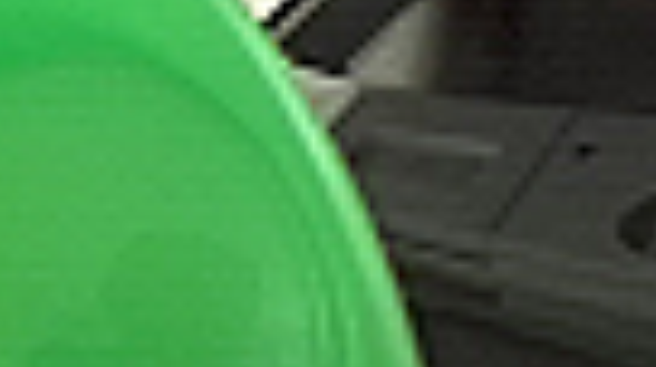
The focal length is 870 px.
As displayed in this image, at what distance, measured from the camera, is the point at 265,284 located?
0.143 metres

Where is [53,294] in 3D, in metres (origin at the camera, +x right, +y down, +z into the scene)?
(-0.053, 0.021, 0.168)

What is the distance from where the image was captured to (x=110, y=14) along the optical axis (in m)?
0.123

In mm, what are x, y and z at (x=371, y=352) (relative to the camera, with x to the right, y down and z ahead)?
(4, 16, 87)

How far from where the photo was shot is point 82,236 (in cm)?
16.2

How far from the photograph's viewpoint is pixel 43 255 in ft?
0.549

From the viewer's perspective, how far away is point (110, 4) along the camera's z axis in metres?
0.120

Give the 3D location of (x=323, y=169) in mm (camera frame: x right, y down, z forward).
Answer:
(-1, -2, 90)

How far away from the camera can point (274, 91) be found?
3.54 inches

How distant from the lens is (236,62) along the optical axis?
9.6 cm

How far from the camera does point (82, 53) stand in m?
0.145

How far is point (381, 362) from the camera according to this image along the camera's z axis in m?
0.087
